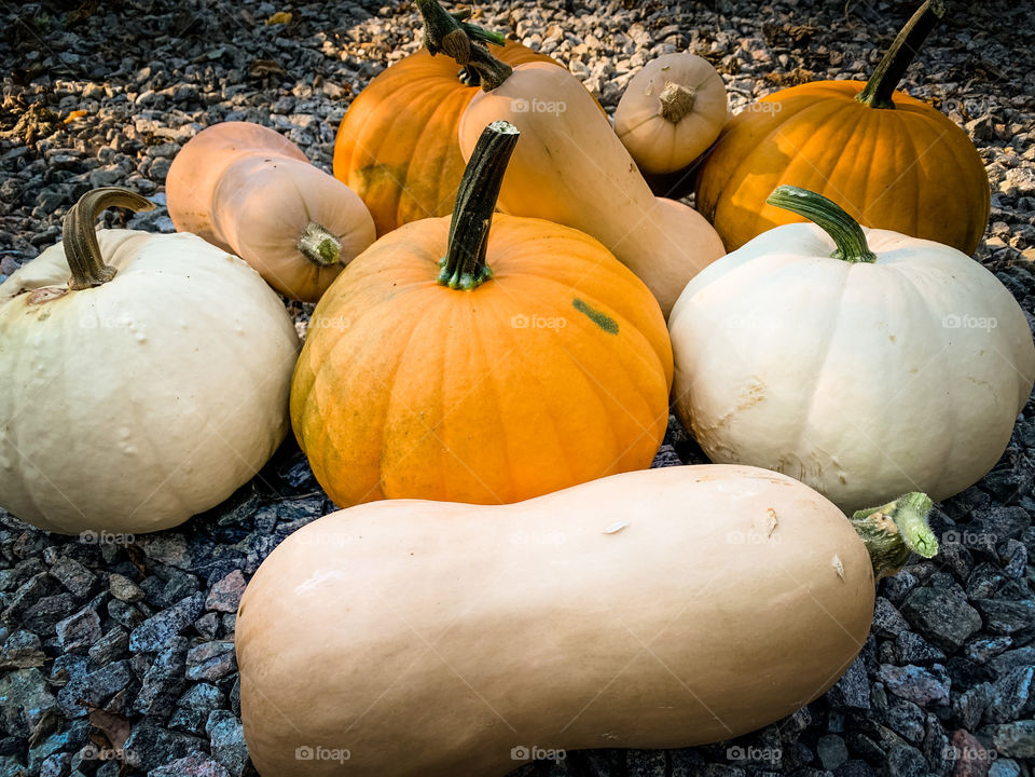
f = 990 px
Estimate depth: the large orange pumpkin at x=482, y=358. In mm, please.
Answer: Its depth is about 486 mm.
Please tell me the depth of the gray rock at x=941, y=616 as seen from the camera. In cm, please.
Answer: Looks like 49.4 cm.
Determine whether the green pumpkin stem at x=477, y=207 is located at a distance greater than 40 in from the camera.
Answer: Nope.
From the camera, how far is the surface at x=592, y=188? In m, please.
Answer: Estimated at 0.586 m.
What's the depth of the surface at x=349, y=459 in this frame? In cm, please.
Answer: 50.4 cm or so.
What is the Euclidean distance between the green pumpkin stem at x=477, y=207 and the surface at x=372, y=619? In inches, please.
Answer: About 8.1 in apart.
